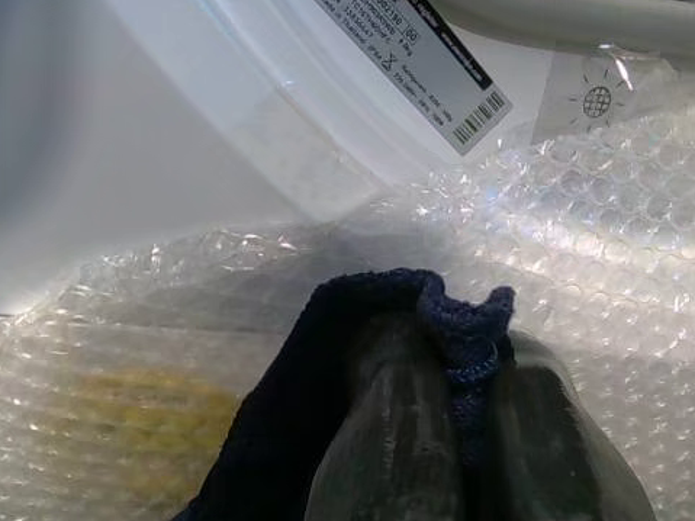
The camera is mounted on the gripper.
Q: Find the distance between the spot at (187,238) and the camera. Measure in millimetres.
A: The camera is 186 millimetres from the spot at (187,238).
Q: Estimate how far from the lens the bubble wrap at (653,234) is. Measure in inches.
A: The bubble wrap at (653,234) sits about 7.1 inches away.
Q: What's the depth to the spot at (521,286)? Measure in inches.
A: 7.0 inches, roughly.
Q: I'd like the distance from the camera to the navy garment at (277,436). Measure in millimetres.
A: 110 millimetres or so.
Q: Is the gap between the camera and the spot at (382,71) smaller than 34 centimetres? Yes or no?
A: yes
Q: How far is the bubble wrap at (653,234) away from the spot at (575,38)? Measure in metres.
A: Around 0.067 metres, point to point.
